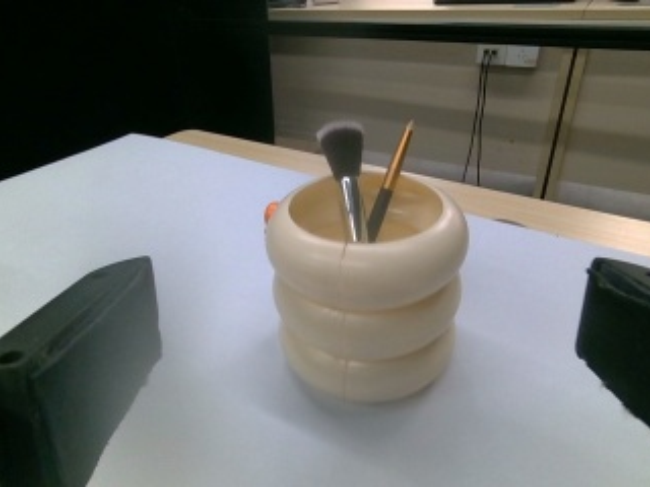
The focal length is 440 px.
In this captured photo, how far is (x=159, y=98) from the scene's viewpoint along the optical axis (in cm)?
108.2

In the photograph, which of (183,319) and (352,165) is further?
(183,319)

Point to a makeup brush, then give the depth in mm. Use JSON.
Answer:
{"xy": [342, 173], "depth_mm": 243}

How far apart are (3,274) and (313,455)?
12.18 inches

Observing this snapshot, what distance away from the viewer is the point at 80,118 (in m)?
0.921

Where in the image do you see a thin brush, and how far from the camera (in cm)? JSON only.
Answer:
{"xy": [393, 169], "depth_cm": 24.5}

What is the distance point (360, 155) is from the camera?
243 mm

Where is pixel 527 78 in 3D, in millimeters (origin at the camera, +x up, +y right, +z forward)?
(494, 603, 1300)

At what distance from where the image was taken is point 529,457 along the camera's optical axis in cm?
20.7

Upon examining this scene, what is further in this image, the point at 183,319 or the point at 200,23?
the point at 200,23

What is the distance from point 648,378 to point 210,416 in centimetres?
21.5

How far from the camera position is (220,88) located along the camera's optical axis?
49.08 inches

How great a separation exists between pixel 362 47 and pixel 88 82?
3.037 feet

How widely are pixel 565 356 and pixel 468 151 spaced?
4.385ft

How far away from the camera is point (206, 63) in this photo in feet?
3.878

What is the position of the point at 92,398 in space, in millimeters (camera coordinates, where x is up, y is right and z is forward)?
(-24, -35, 67)

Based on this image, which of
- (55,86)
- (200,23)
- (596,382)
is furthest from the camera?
(200,23)

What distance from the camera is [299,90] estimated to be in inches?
67.71

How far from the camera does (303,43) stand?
1.619m
